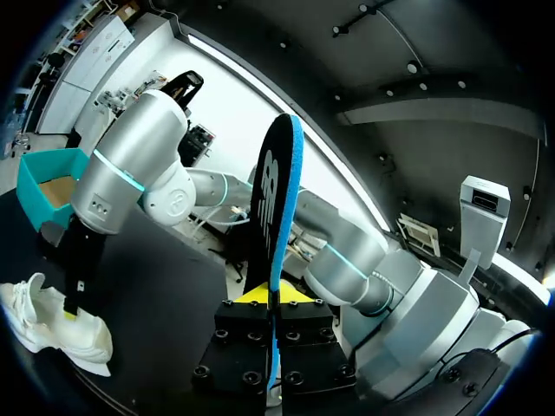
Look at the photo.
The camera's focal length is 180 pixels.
Depth to the point at (255, 144), please.
A) 2.95 m
B) 1.41 m
C) 0.67 m
A) 2.95 m
Looking at this photo, what's the depth of the point at (399, 133)?
A) 2.27 m
B) 4.27 m
C) 8.03 m
A) 2.27 m
What distance is the point at (415, 234) from the camera at?
A) 6.17 m
B) 2.99 m
B) 2.99 m
